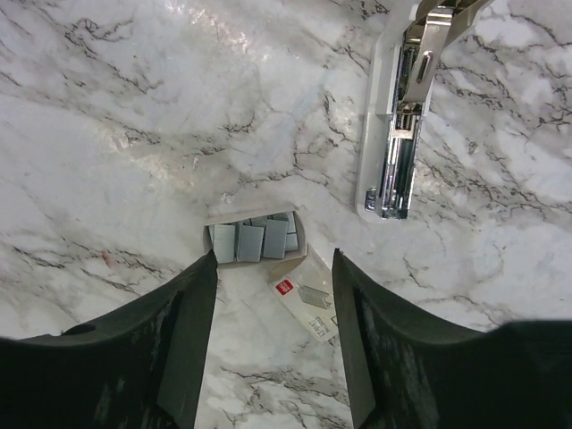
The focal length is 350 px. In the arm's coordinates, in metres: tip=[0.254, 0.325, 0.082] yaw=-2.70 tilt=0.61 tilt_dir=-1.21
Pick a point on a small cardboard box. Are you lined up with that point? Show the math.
Small cardboard box: pixel (295, 256)
Spot straight below the gripper: (272, 224)
Offset right in the picture ≈ 0.013 m
Offset up in the picture ≈ -0.019 m
Picture right, in the arm's axes = (cos(yaw), sin(yaw)) = (cos(-2.70), sin(-2.70)) = (-0.904, -0.427)
Picture up, in the arm's axes = (-sin(yaw), cos(yaw)) = (0.427, -0.904)
Move = offset right × picture right + offset up × picture up = 0.013 × (-0.904, -0.427) + (-0.019) × (0.427, -0.904) = (-0.020, 0.012) m
New position = tip + move = (0.254, 0.325) + (-0.020, 0.012) = (0.234, 0.337) m
Distance to move = √((-0.020)² + 0.012²) = 0.023 m
Lined up (within 0.02 m)? 0.023 ≥ 0.02, so no
